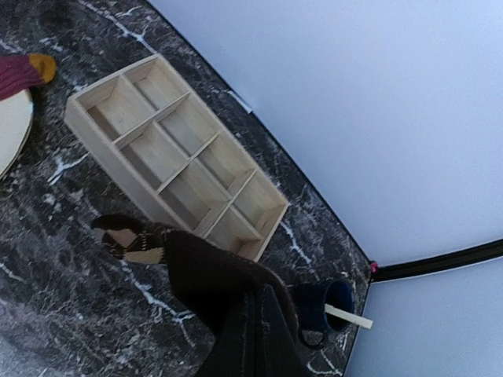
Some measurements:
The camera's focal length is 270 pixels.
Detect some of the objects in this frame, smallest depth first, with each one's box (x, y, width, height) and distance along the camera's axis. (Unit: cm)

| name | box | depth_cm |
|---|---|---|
| wooden compartment box | [65, 54, 223, 207] | 32.2 |
| dark blue mug | [290, 280, 64, 70] | 38.0 |

